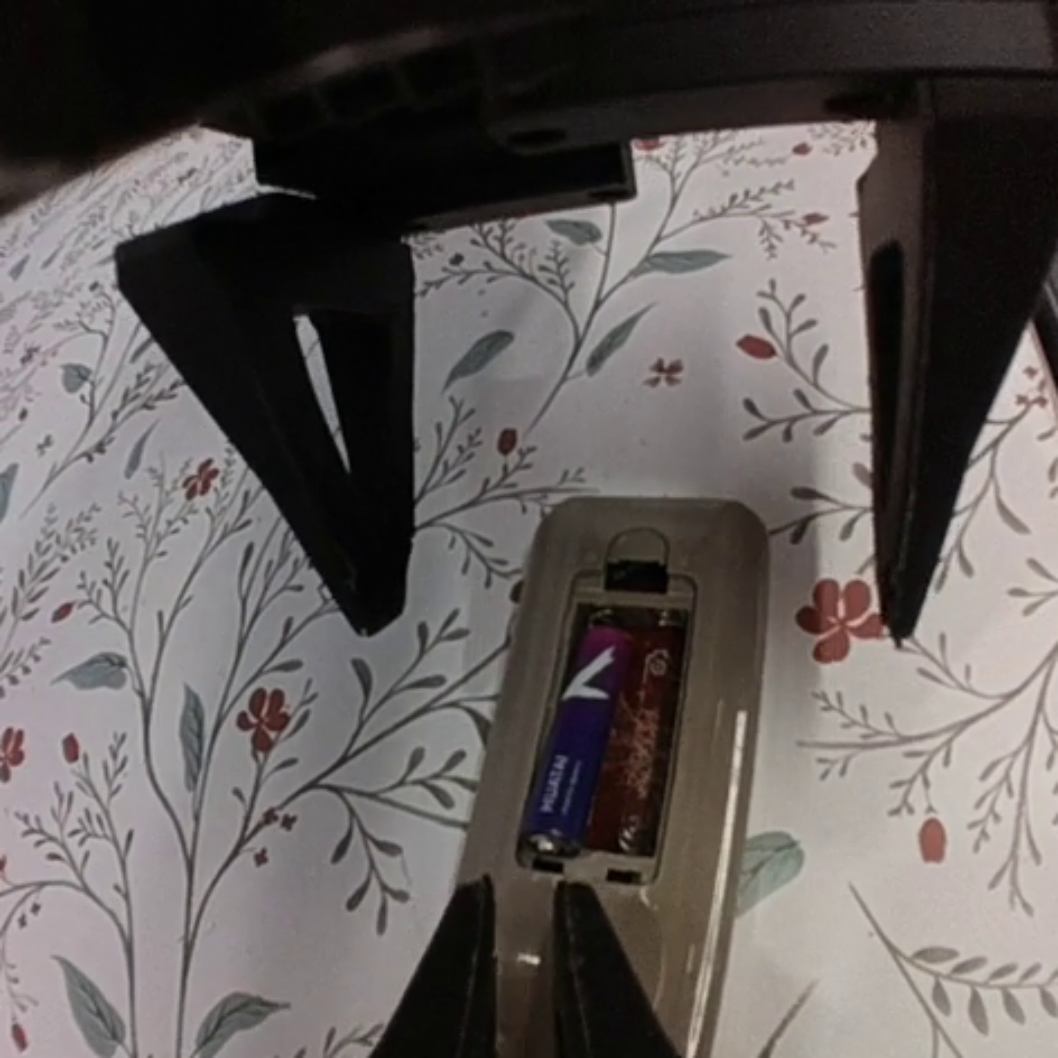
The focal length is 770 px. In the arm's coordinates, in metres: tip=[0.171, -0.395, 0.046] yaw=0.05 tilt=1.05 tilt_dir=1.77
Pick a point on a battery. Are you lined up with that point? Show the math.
Battery: at (561, 803)
Going straight down, the gripper lands at: (557, 921)
Error right in the picture ≈ 0.001 m
Error up in the picture ≈ 0.019 m
Picture right, in the arm's axes = (cos(yaw), sin(yaw)) = (cos(0.05), sin(0.05)) = (0.999, 0.050)
Picture up, in the arm's axes = (-sin(yaw), cos(yaw)) = (-0.050, 0.999)
Move = error right × picture right + error up × picture up = 0.001 × (0.999, 0.050) + 0.019 × (-0.050, 0.999) = (0.000, 0.019) m
New position = tip + move = (0.171, -0.395) + (0.000, 0.019) = (0.171, -0.376) m
Distance to move = √(0.000² + 0.019²) = 0.019 m
Lined up (within 0.02 m)? 0.019 < 0.02, so yes
